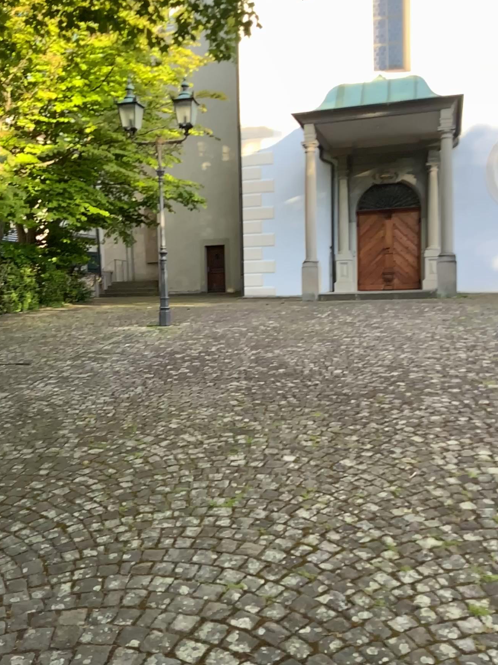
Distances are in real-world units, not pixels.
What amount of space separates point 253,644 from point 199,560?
0.56m

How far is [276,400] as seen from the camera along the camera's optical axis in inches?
195

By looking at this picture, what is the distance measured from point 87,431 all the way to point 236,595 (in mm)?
2380

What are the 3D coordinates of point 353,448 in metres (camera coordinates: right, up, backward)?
(0.63, -0.69, -3.63)

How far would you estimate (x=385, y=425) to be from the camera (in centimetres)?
403

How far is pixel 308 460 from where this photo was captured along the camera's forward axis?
3.49m

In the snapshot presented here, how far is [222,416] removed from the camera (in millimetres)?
4492

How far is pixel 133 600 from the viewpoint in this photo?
7.16 feet

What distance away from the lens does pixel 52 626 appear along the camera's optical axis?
2.06m

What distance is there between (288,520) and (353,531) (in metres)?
0.31

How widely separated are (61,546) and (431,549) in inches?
60.3

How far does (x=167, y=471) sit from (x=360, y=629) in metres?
1.70

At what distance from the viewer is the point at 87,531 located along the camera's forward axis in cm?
273

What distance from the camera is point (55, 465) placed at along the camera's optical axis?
142 inches

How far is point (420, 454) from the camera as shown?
11.3 feet

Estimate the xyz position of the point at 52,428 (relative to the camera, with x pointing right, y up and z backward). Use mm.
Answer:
(-1406, -691, -4390)

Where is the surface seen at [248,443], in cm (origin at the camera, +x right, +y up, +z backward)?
(-1, -70, -386)
